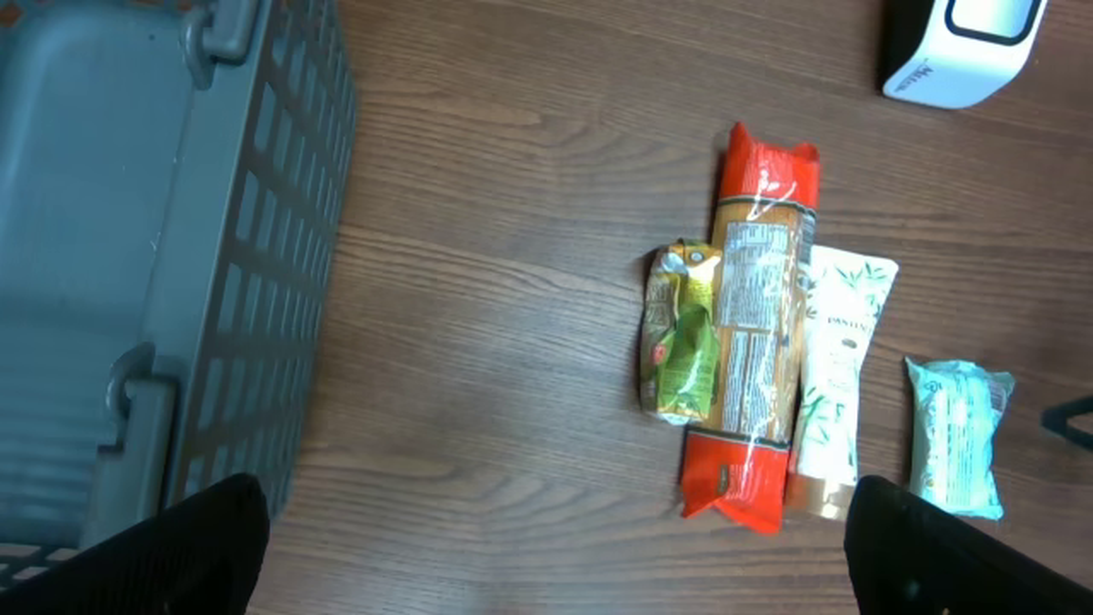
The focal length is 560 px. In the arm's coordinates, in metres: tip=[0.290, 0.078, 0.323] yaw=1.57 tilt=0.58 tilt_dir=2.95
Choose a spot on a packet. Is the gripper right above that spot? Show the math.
Packet: pixel (680, 347)
Spot straight below the gripper: (493, 400)
Offset right in the picture ≈ 0.129 m
Offset up in the picture ≈ 0.041 m
Picture right, in the arm's axes = (cos(yaw), sin(yaw)) = (cos(1.57), sin(1.57)) = (0.001, 1.000)
Picture up, in the arm's axes = (-sin(yaw), cos(yaw)) = (-1.000, 0.001)
Move = offset right × picture right + offset up × picture up = 0.129 × (0.001, 1.000) + 0.041 × (-1.000, 0.001) = (-0.041, 0.129) m
New position = tip + move = (0.290, 0.078) + (-0.041, 0.129) = (0.249, 0.207) m
Distance to move = √((-0.041)² + 0.129²) = 0.135 m
Lined up (within 0.02 m)? 0.135 ≥ 0.02, so no
